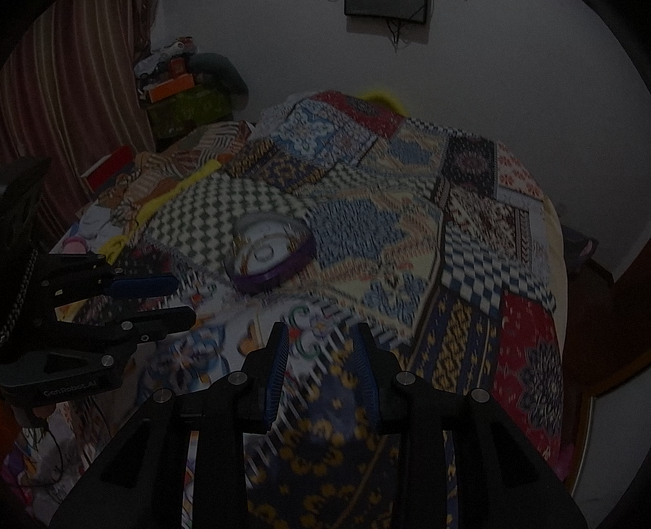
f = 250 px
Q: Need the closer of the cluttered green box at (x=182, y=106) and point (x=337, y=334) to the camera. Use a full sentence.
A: Out of the cluttered green box at (x=182, y=106) and point (x=337, y=334), closest to the camera is point (x=337, y=334).
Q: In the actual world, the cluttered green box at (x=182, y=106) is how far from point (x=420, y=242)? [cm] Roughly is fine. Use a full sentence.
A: Measured in 3D, the distance from the cluttered green box at (x=182, y=106) to point (x=420, y=242) is 156 cm.
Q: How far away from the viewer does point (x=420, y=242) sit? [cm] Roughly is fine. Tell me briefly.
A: The z-distance from the camera to point (x=420, y=242) is 26 cm.
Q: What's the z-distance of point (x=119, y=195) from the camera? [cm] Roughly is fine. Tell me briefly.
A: From the lens, point (x=119, y=195) is about 67 cm away.
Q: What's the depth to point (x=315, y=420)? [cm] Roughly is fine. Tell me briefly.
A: The camera is separated from point (x=315, y=420) by 15 cm.
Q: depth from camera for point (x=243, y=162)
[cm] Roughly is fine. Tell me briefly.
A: The scene depth at point (x=243, y=162) is 44 cm.
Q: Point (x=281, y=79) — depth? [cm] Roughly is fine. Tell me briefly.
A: The depth of point (x=281, y=79) is 121 cm.
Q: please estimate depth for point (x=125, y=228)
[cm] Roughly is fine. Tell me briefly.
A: Point (x=125, y=228) has a depth from the camera of 59 cm.
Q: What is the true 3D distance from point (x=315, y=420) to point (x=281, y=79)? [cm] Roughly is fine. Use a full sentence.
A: The direct distance between point (x=315, y=420) and point (x=281, y=79) works out to 166 cm.
